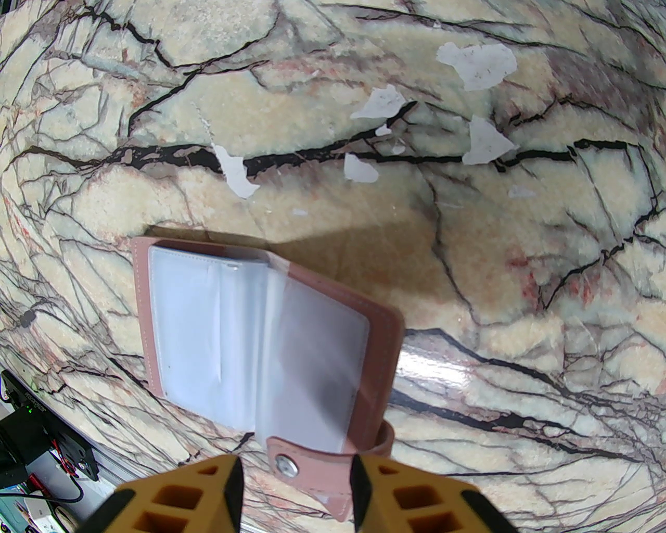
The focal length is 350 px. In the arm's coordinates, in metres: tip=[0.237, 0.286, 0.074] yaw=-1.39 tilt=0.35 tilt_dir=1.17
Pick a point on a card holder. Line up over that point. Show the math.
Card holder: pixel (255, 343)
Going straight down, the gripper lands at: (334, 382)
Offset right in the image ≈ -0.043 m
Offset up in the image ≈ -0.005 m, ignoring height (the point only appears above the landing spot because of the viewpoint)
Image right, in the arm's axes = (cos(yaw), sin(yaw)) = (cos(-1.39), sin(-1.39)) = (0.180, -0.984)
Image up, in the arm's axes = (-sin(yaw), cos(yaw)) = (0.984, 0.180)
Move = offset right * image right + offset up * image up = -0.043 * (0.180, -0.984) + (-0.005) * (0.984, 0.180) = (-0.013, 0.041) m
Target = tip + move = (0.237, 0.286) + (-0.013, 0.041) = (0.224, 0.327) m
Distance to move = sqrt((-0.013)^2 + 0.041^2) = 0.043 m
Lined up already (within 0.02 m)? 0.043 >= 0.02, so no
